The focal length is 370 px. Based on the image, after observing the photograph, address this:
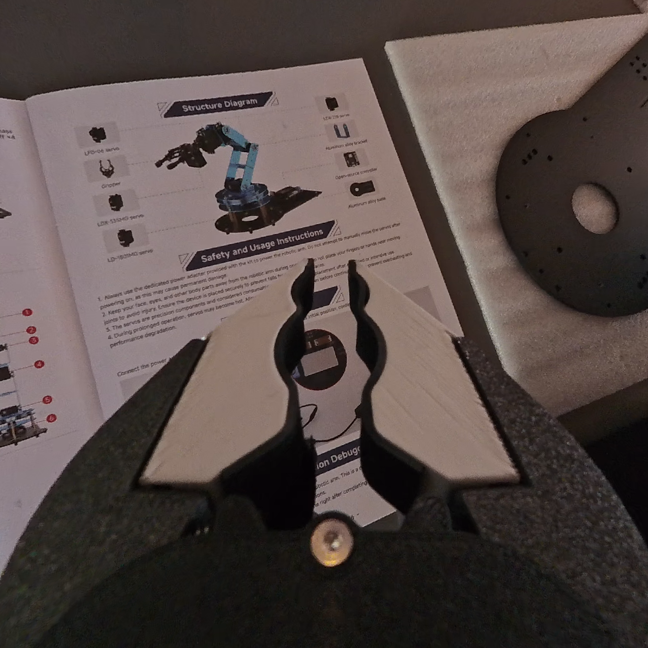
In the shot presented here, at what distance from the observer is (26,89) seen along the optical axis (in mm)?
211

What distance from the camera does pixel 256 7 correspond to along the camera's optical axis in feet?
0.793

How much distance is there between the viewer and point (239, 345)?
9.4cm

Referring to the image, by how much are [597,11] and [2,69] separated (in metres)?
0.444

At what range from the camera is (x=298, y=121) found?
23.7 centimetres

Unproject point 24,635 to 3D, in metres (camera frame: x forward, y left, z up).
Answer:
(0.050, 0.037, -0.038)

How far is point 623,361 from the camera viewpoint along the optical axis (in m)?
0.253

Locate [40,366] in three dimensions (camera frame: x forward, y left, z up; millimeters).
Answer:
(192, 140, -19)

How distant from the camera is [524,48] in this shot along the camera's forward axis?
0.273 m

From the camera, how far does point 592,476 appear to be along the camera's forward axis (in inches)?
2.53

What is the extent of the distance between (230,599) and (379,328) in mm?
65

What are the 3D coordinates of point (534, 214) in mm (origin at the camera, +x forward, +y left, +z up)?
(252, -148, 78)

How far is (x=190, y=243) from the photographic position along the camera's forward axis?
21.5 cm

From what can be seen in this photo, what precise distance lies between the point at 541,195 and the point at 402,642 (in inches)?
11.30

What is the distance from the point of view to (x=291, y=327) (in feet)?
0.328

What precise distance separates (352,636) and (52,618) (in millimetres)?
38

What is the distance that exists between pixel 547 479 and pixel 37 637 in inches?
2.96
